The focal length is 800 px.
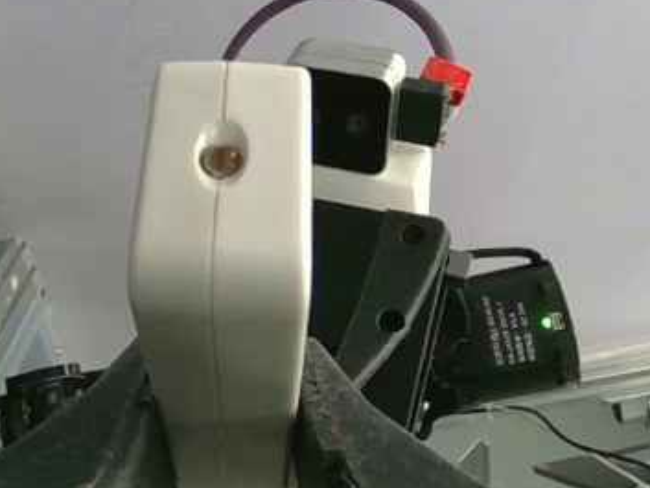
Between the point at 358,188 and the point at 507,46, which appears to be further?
the point at 507,46

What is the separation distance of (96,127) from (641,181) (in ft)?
1.778

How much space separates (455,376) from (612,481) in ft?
1.616

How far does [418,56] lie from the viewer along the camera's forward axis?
74.6cm

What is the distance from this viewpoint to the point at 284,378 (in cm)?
9.8

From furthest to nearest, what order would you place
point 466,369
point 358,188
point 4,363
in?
point 4,363, point 466,369, point 358,188

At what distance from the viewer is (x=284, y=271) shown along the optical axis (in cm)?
8.5

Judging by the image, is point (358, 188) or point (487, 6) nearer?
point (358, 188)

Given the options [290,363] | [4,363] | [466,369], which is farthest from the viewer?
[4,363]

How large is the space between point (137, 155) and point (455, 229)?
334 mm

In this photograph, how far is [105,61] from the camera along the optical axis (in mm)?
725

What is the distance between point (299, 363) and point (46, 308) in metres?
0.807

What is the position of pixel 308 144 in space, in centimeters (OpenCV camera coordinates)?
(-0.2, -1.1, 9.3)

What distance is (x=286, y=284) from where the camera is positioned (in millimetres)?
85

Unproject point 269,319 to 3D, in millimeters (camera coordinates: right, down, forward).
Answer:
(-6, 8, 87)

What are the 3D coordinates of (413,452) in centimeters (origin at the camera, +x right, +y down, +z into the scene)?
(1.0, 2.3, 8.9)

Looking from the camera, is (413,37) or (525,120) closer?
(413,37)

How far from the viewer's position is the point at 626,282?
2.908 feet

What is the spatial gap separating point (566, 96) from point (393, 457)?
0.741 m

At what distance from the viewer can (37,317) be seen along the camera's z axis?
0.814 m

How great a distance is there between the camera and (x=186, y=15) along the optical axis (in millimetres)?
711

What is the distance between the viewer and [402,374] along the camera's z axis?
10.26 inches
